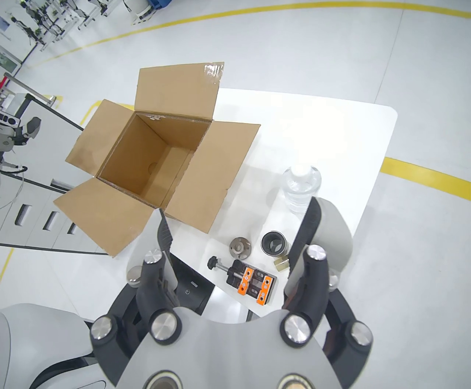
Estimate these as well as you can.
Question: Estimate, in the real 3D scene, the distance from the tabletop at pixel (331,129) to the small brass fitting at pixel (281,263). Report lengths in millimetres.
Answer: approx. 363mm

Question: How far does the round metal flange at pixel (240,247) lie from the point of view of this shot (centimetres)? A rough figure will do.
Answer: approx. 43cm

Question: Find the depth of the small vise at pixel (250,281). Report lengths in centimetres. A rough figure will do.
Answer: approx. 39cm

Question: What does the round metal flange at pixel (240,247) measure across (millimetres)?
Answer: approx. 54mm

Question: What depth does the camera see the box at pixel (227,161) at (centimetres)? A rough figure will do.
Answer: approx. 34cm

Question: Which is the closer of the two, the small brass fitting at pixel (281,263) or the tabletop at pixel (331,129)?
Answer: the small brass fitting

